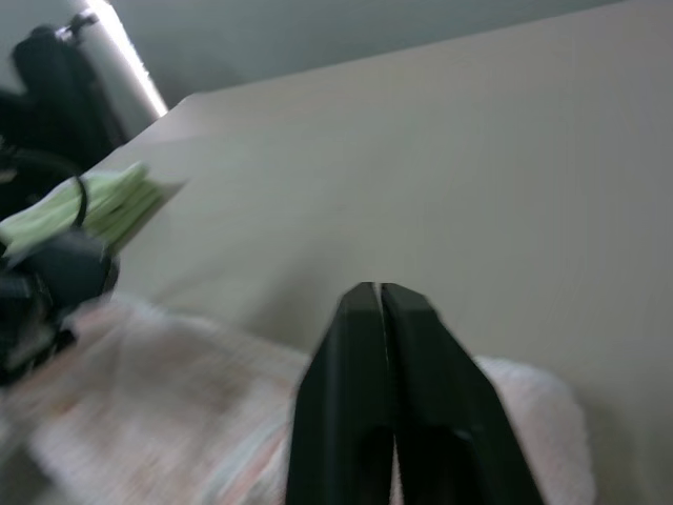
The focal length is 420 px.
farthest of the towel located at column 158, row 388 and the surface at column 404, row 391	The towel located at column 158, row 388.
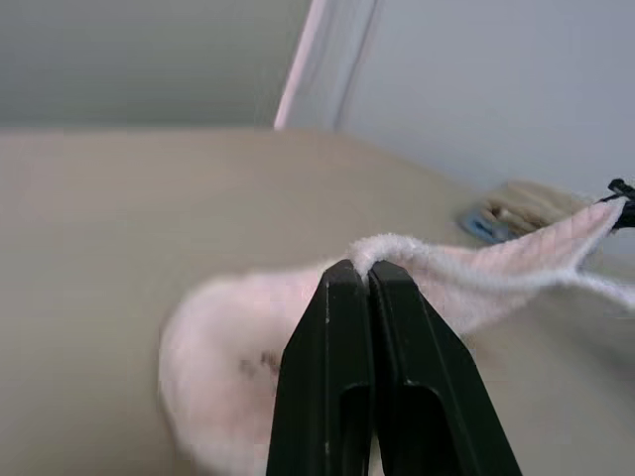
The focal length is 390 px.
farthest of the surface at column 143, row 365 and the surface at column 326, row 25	The surface at column 326, row 25.
